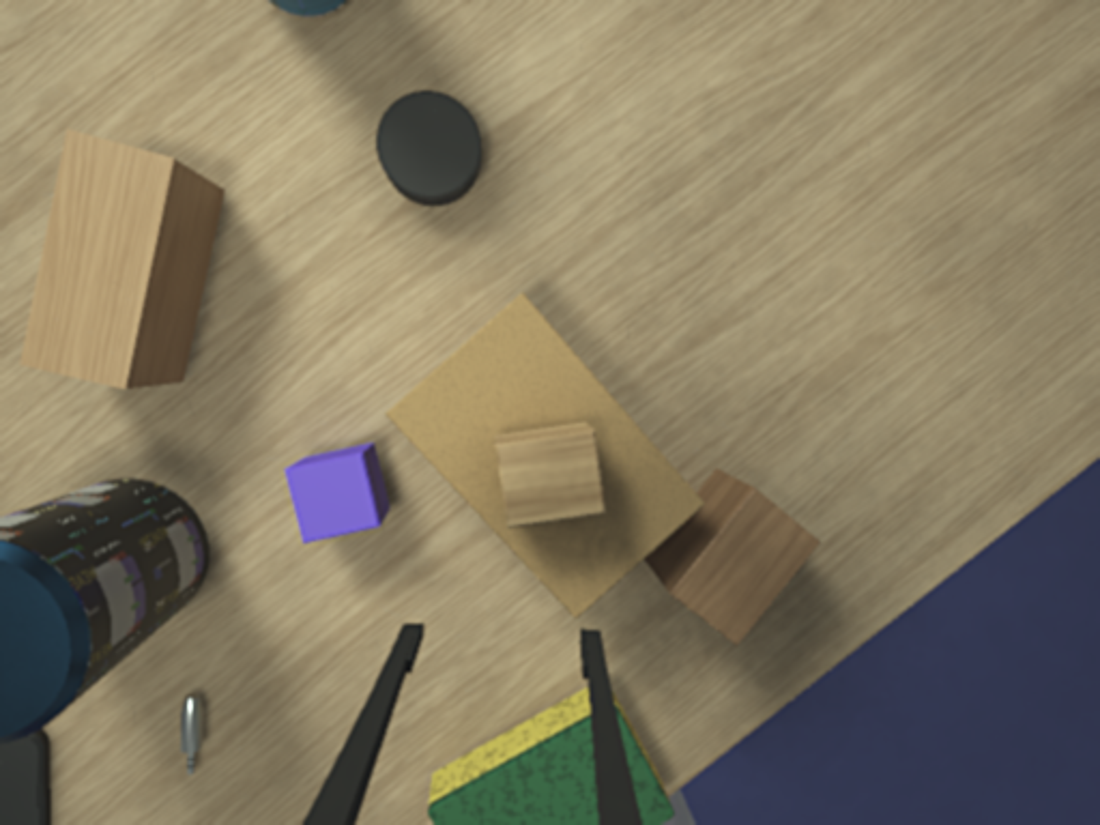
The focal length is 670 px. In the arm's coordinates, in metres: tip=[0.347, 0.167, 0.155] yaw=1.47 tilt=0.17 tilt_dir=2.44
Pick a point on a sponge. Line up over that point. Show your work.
Sponge: pixel (542, 774)
Where the gripper would land: (495, 531)
Gap right in the picture ≈ 0.027 m
Gap up in the picture ≈ -0.131 m
Picture right, in the arm's axes = (cos(yaw), sin(yaw)) = (cos(1.47), sin(1.47)) = (0.101, 0.995)
Picture up, in the arm's axes = (-sin(yaw), cos(yaw)) = (-0.995, 0.101)
Move = gap right · picture right + gap up · picture up = 0.027 · (0.101, 0.995) + (-0.131) · (-0.995, 0.101) = (0.133, 0.014) m
New position = tip + move = (0.347, 0.167) + (0.133, 0.014) = (0.480, 0.181) m
Distance to move = √(0.133² + 0.014²) = 0.134 m
Lined up before moving (within 0.02 m)? 0.134 ≥ 0.02, so no
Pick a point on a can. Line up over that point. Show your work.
Can: pixel (89, 591)
Where the gripper would land: (495, 531)
Gap right in the picture ≈ -0.142 m
Gap up in the picture ≈ -0.012 m
Picture right, in the arm's axes = (cos(yaw), sin(yaw)) = (cos(1.47), sin(1.47)) = (0.101, 0.995)
Picture up, in the arm's axes = (-sin(yaw), cos(yaw)) = (-0.995, 0.101)
Move = gap right · picture right + gap up · picture up = -0.142 · (0.101, 0.995) + (-0.012) · (-0.995, 0.101) = (-0.002, -0.143) m
New position = tip + move = (0.347, 0.167) + (-0.002, -0.143) = (0.345, 0.024) m
Distance to move = √((-0.002)² + (-0.143)²) = 0.143 m
Lined up before moving (within 0.02 m)? 0.143 ≥ 0.02, so no
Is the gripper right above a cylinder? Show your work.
Cylinder: pixel (430, 147)
Where the gripper would land: (495, 531)
Gap right in the picture ≈ -0.033 m
Gap up in the picture ≈ 0.169 m
Picture right, in the arm's axes = (cos(yaw), sin(yaw)) = (cos(1.47), sin(1.47)) = (0.101, 0.995)
Picture up, in the arm's axes = (-sin(yaw), cos(yaw)) = (-0.995, 0.101)
Move = gap right · picture right + gap up · picture up = -0.033 · (0.101, 0.995) + 0.169 · (-0.995, 0.101) = (-0.171, -0.016) m
New position = tip + move = (0.347, 0.167) + (-0.171, -0.016) = (0.176, 0.151) m
Distance to move = √((-0.171)² + (-0.016)²) = 0.172 m
Lined up (within 0.02 m)? 0.172 ≥ 0.02, so no
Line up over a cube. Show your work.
Cube: pixel (338, 493)
Where the gripper would land: (495, 531)
Gap right in the picture ≈ -0.070 m
Gap up in the picture ≈ 0.010 m
Picture right, in the arm's axes = (cos(yaw), sin(yaw)) = (cos(1.47), sin(1.47)) = (0.101, 0.995)
Picture up, in the arm's axes = (-sin(yaw), cos(yaw)) = (-0.995, 0.101)
Move = gap right · picture right + gap up · picture up = -0.070 · (0.101, 0.995) + 0.010 · (-0.995, 0.101) = (-0.017, -0.069) m
New position = tip + move = (0.347, 0.167) + (-0.017, -0.069) = (0.330, 0.098) m
Distance to move = √((-0.017)² + (-0.069)²) = 0.071 m
Lined up before moving (within 0.02 m)? 0.071 ≥ 0.02, so no
